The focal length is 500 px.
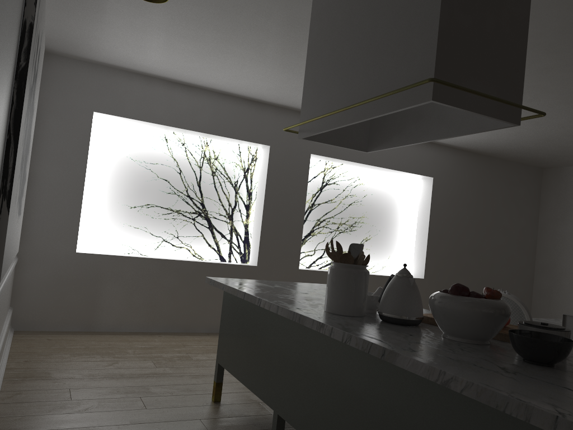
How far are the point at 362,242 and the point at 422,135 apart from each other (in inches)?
163

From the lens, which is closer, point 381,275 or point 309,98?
point 309,98

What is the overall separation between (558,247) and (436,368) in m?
6.40

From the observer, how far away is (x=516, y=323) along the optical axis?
3126 mm

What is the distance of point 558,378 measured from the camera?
4.21ft

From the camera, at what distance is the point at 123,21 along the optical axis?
3.42 meters

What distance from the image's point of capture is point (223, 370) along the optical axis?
9.68 ft

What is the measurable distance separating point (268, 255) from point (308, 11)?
2773 millimetres

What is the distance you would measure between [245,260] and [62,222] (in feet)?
6.44

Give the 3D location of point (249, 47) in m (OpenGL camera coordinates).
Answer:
(-0.27, 1.23, -3.65)

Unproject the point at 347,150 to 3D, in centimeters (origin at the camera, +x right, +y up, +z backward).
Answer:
(69, 73, -561)

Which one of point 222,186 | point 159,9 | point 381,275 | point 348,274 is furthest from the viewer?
point 381,275

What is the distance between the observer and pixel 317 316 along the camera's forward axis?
191cm

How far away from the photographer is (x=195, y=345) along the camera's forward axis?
14.1 ft

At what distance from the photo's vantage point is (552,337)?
1522 mm

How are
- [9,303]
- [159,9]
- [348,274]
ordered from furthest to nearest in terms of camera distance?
[9,303] > [159,9] > [348,274]

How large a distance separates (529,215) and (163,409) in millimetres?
5973

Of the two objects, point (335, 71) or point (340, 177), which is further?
point (340, 177)

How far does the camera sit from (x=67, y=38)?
3.88 m

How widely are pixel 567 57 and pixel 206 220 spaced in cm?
357

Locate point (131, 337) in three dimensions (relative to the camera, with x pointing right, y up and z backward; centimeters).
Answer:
(-136, -107, -435)

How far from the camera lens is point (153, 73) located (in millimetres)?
4521

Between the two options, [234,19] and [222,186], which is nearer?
[234,19]
